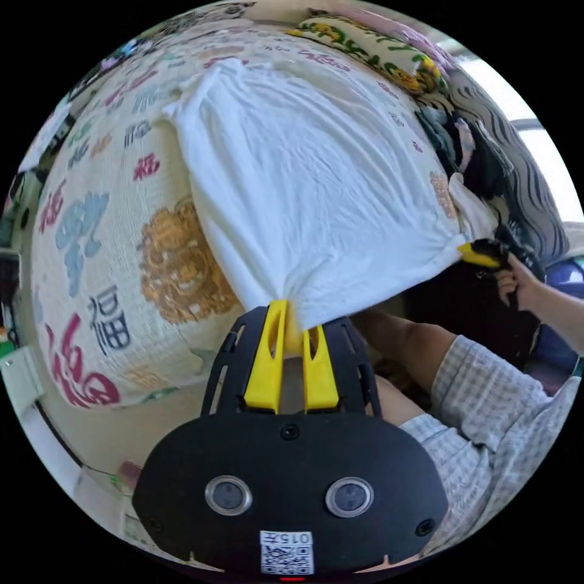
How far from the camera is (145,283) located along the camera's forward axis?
0.461ft

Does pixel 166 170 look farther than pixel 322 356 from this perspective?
Yes

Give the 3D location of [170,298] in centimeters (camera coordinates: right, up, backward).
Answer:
(-12.8, 0.0, -15.0)

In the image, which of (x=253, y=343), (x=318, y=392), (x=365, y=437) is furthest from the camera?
(x=253, y=343)

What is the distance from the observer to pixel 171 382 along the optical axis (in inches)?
6.33

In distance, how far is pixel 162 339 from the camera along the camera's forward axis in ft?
0.48

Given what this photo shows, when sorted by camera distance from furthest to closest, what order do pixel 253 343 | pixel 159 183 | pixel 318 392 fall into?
1. pixel 159 183
2. pixel 253 343
3. pixel 318 392

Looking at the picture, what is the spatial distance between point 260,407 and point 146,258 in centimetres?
18.7

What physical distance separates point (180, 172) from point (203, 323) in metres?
0.18

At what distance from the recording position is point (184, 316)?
0.15 metres

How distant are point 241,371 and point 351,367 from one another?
0.164 ft

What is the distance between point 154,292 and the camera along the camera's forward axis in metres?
0.14

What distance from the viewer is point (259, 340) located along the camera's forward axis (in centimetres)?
8.7

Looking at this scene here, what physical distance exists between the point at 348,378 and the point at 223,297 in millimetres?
143

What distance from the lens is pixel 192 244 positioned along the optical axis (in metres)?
0.16

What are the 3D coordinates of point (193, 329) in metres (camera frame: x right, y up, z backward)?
(-0.103, -0.032, -0.158)

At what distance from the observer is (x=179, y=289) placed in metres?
0.15

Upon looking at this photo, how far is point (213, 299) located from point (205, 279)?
23mm

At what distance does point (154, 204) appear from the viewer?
0.14 m

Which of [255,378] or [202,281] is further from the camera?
[202,281]

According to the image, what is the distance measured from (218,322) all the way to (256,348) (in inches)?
4.06

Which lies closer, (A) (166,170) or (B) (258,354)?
(B) (258,354)

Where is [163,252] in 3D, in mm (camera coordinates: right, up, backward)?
(-139, 49, -147)
